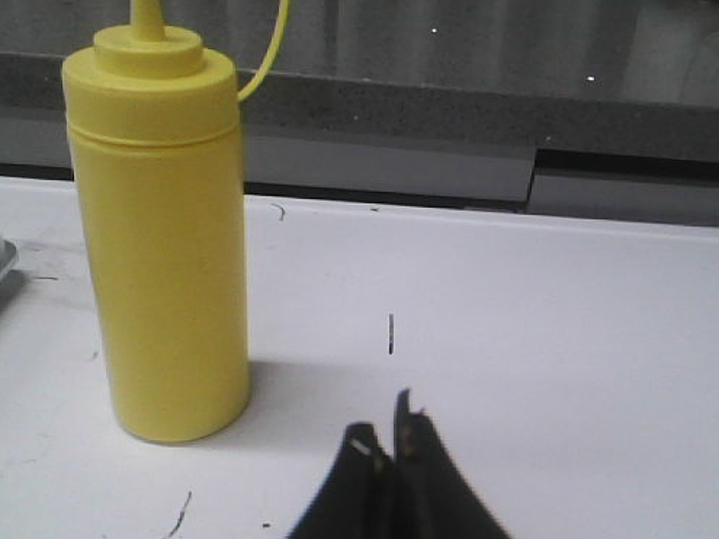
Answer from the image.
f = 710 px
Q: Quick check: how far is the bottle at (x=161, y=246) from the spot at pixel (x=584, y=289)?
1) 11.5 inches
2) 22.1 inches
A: 1)
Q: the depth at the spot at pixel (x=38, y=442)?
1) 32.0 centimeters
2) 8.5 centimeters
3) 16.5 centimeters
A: 1)
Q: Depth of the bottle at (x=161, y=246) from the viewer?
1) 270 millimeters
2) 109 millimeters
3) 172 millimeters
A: 1)
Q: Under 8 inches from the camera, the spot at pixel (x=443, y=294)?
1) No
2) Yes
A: 1)
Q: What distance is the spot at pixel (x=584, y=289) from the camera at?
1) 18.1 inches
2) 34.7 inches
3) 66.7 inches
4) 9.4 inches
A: 1)
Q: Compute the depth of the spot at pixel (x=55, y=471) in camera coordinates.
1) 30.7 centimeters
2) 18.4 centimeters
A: 1)
